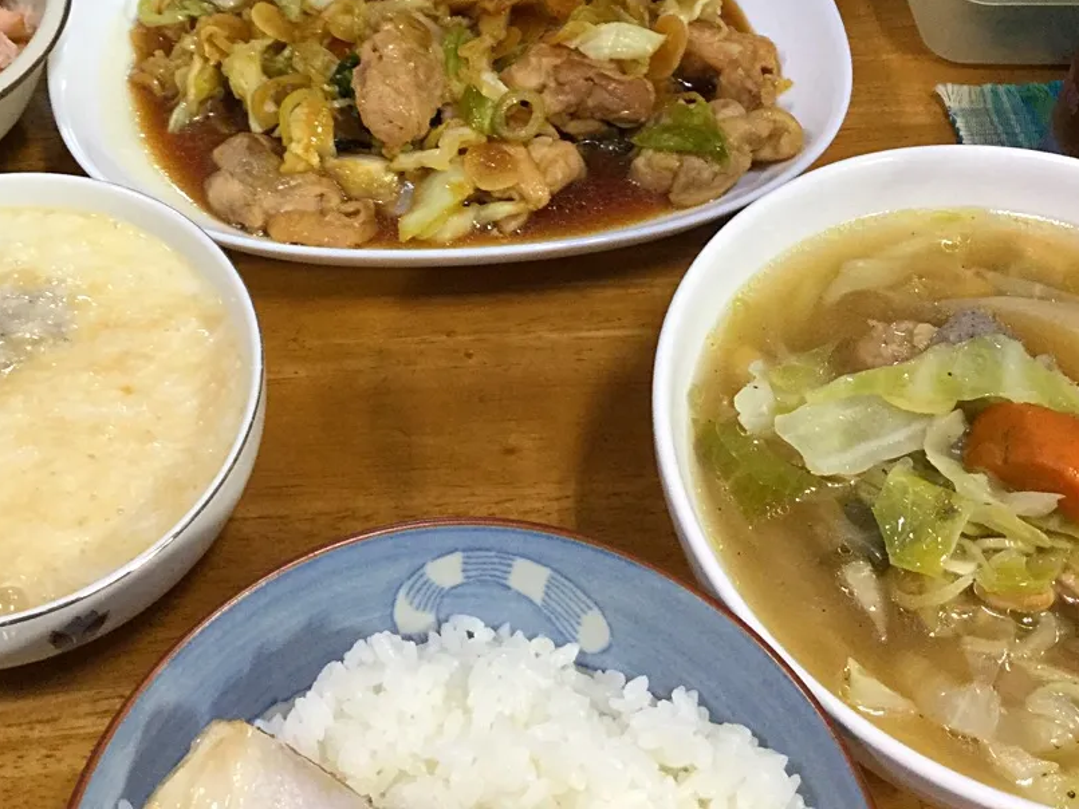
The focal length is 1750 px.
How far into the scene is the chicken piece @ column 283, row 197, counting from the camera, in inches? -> 21.1 inches.
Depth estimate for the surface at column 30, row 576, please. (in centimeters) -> 44.1 centimeters.
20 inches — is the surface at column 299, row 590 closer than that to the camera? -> Yes.
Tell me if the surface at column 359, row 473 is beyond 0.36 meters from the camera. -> Yes.
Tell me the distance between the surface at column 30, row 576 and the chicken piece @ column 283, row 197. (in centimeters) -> 14.5 centimeters.
